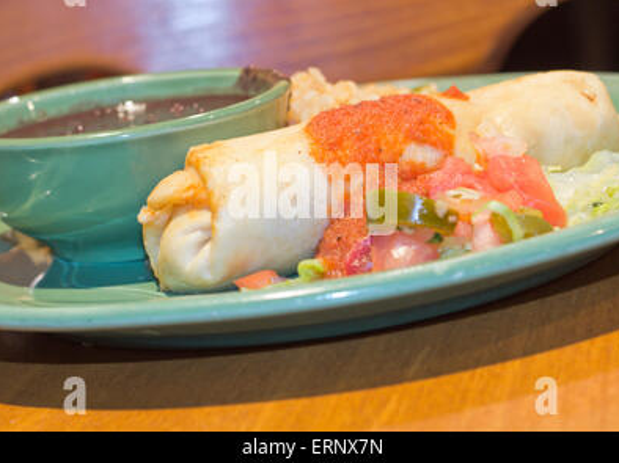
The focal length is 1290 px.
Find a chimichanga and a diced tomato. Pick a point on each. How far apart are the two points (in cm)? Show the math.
Chimichanga: pixel (285, 240), depth ≈ 38.3 cm
Diced tomato: pixel (525, 184), depth ≈ 37.6 cm
Gap across the image ≈ 7.2 cm
Depth gap = 38.3 - 37.6 = 0.7 cm
Distance = √(gap across the image² + depth gap²) = √(7.2² + 0.7²) = 7.2 cm
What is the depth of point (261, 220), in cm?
37.8
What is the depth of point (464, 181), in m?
0.377
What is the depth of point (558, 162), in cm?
43.0
